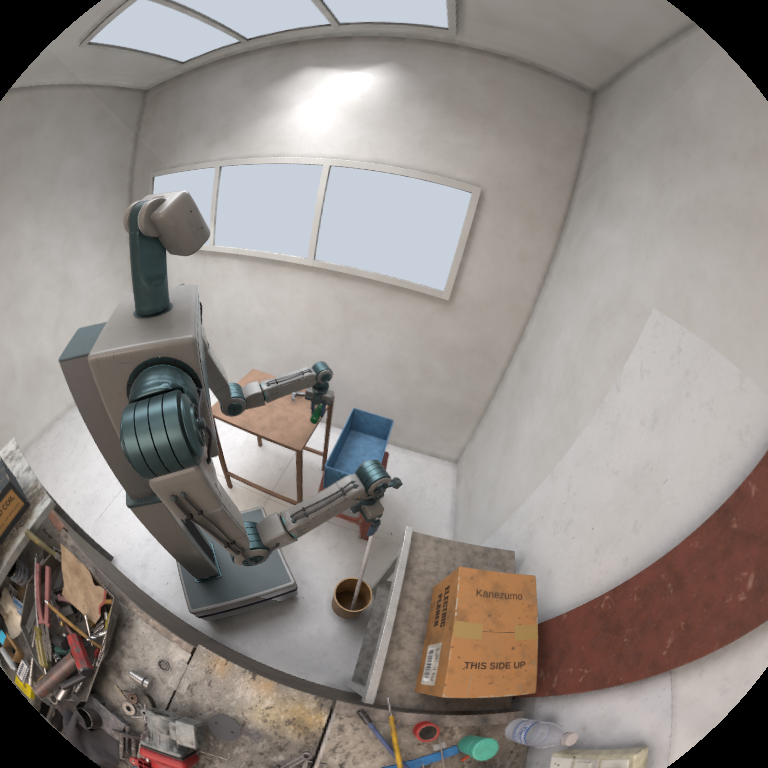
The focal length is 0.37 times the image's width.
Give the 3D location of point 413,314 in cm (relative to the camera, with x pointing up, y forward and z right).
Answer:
(39.7, 160.5, 16.9)

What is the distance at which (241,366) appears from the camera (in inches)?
82.43

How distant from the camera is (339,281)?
62.53 inches

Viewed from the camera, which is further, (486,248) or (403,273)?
(403,273)

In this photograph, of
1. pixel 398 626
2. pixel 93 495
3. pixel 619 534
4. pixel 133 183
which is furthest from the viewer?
pixel 133 183

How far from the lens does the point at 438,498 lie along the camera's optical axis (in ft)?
6.014

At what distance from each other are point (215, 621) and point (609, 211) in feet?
8.089

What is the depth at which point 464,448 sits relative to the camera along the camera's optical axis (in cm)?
204.2

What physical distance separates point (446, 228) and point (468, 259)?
201 mm

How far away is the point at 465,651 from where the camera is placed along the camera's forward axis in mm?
400

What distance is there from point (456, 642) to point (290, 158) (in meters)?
2.085

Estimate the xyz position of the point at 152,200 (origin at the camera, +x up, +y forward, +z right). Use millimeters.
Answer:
(278, 270, -351)

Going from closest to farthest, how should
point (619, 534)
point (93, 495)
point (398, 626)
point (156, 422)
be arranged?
point (156, 422), point (619, 534), point (398, 626), point (93, 495)

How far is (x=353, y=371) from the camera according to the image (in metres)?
1.894

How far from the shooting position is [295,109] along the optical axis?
1.048 meters

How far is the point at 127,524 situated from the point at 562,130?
3233 mm

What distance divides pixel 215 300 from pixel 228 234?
20.55 inches

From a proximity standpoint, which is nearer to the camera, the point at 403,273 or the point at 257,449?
the point at 403,273

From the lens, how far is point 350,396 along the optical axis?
200.8cm

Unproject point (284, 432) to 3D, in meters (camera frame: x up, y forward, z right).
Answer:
(-0.213, 1.202, -0.438)

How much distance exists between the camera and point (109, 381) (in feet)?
0.964

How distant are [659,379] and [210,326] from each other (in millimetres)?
2557

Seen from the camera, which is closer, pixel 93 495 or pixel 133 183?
pixel 93 495
